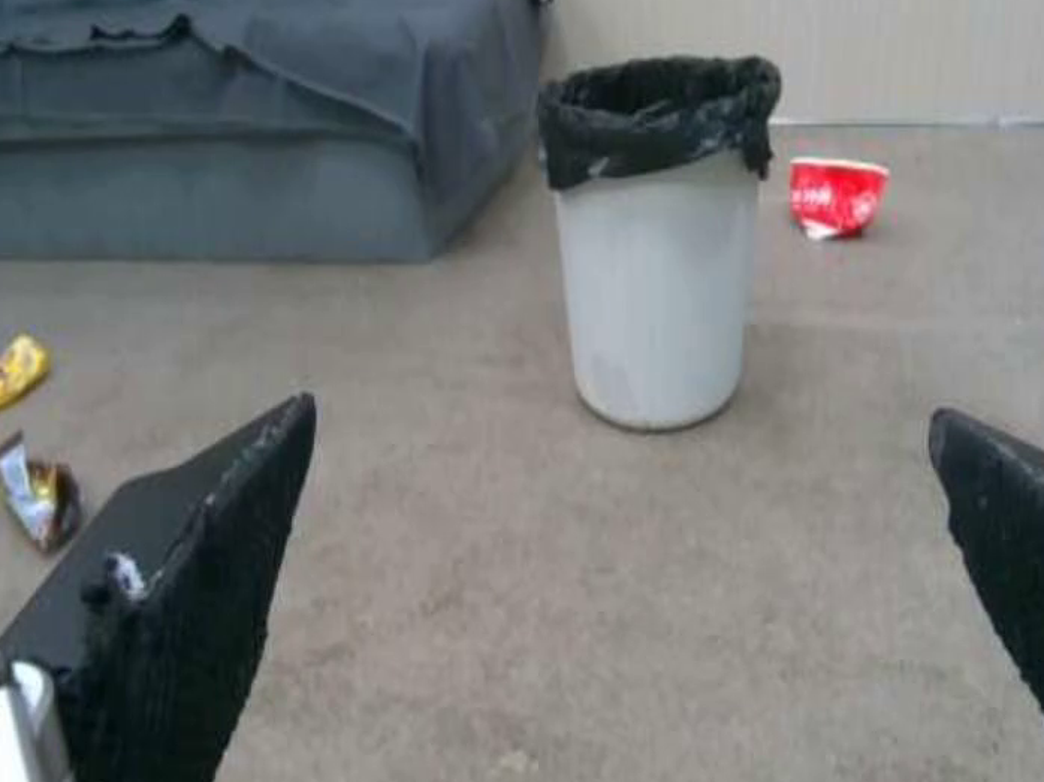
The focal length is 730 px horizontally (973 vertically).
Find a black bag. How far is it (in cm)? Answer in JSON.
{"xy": [640, 130], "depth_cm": 65.8}
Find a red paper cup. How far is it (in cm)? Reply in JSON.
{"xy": [835, 195], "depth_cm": 115.4}
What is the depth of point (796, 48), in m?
1.62
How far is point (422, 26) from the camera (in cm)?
110.5
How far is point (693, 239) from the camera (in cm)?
71.1
